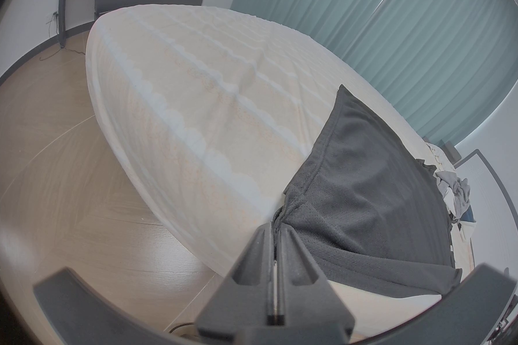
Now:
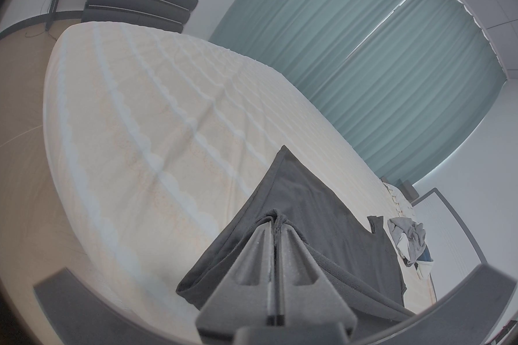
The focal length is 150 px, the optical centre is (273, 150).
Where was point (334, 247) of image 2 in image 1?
[394, 177]
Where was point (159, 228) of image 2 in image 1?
[246, 134]
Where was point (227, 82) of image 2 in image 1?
[266, 40]
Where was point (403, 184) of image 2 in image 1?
[445, 145]
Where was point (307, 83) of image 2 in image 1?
[336, 43]
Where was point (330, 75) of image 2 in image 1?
[359, 32]
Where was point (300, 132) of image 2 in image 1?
[342, 82]
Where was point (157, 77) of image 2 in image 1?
[207, 35]
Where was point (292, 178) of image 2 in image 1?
[346, 112]
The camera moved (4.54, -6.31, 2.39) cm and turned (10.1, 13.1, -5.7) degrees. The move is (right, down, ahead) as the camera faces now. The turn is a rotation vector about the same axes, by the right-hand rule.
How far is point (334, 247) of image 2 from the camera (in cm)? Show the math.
Same point in image 1: (394, 177)
Lens distortion: too large to triangulate
Estimated depth ≈ 22.6 cm
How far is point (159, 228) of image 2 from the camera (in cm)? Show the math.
Same point in image 1: (246, 134)
Lens distortion: too large to triangulate
Estimated depth ≈ 10.4 cm
